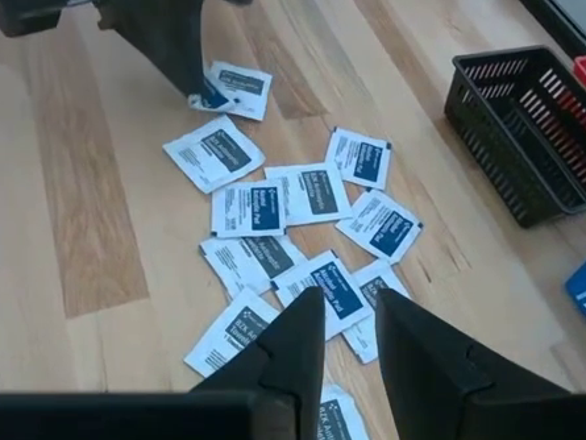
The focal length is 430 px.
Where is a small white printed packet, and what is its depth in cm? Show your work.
Location: (249, 203)
Endpoints: (212, 211), (283, 207)
Size in pixels = sqrt((283 - 212)^2 + (211 - 207)^2) = 71 px
Physical size ≈ 4.9 cm
Distance = focal length * physical size / size in pixels = 430 * 4.9 / 71 = 29.7 cm
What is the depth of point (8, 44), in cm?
32.6
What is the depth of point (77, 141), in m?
0.297
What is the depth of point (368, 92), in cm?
38.3
